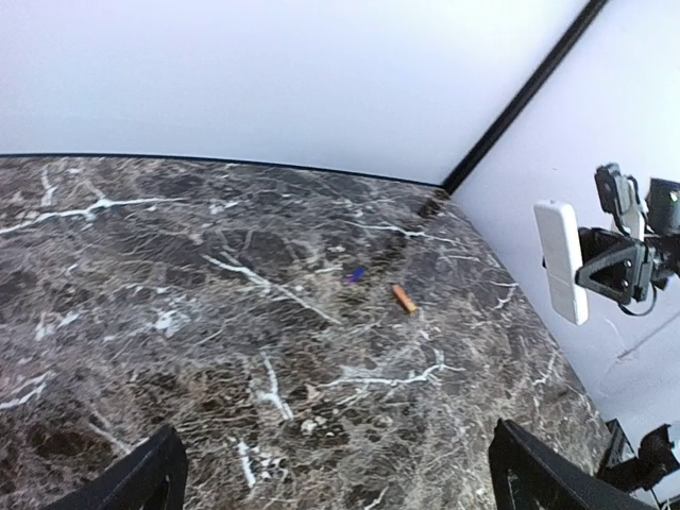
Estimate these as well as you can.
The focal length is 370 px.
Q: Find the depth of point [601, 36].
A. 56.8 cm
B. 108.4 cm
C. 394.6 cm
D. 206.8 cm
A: A. 56.8 cm
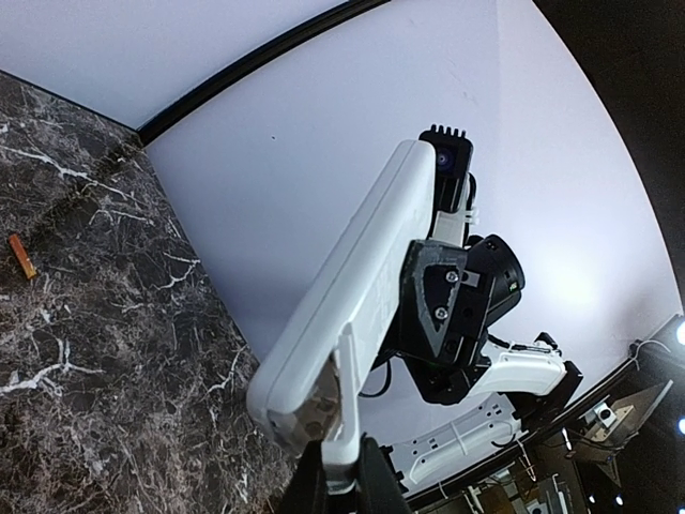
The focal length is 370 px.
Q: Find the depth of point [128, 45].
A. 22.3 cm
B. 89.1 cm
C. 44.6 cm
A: C. 44.6 cm
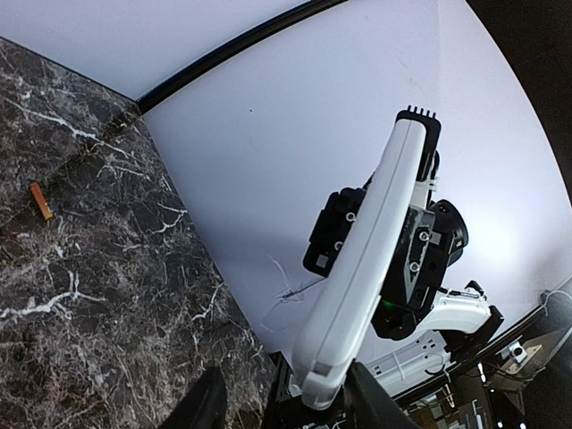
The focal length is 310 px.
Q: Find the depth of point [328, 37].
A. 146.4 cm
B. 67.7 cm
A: B. 67.7 cm
